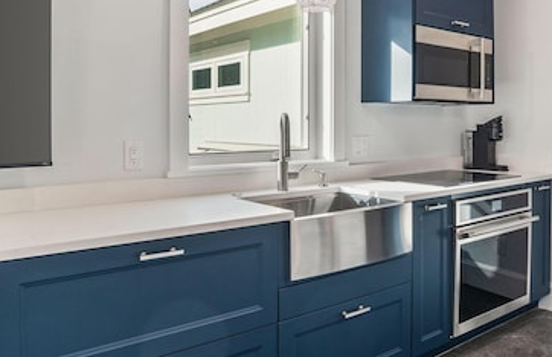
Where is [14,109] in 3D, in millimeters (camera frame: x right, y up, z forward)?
(-895, 244, 1858)

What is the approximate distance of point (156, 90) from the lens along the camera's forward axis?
2323 millimetres

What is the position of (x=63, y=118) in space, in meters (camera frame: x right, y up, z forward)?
(-0.83, 0.24, 2.11)

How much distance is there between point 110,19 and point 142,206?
0.79 meters

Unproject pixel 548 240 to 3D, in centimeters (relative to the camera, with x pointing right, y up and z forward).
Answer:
(178, -40, 323)

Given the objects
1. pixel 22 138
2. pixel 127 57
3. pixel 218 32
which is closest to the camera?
pixel 22 138

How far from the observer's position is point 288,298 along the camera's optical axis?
78.8 inches

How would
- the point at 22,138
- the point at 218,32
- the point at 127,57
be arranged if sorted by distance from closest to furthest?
the point at 22,138, the point at 127,57, the point at 218,32

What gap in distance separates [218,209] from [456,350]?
1.62 metres

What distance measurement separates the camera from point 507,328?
3006mm

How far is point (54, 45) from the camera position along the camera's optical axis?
2.06m

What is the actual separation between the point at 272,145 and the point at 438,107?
1.35 m

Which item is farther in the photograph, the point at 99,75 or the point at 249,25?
the point at 249,25

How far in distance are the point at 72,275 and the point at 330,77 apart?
6.05ft

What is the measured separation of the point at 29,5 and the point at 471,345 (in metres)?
2.65

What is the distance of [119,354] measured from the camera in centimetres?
166

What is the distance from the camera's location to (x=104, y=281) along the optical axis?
5.34 feet

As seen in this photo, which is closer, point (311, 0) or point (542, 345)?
point (311, 0)

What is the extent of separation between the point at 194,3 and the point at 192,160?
763 millimetres

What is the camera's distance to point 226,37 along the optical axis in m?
2.71

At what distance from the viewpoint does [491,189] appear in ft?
9.04

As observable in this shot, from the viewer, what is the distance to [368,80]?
9.89 feet

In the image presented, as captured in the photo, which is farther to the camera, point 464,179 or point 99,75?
point 464,179
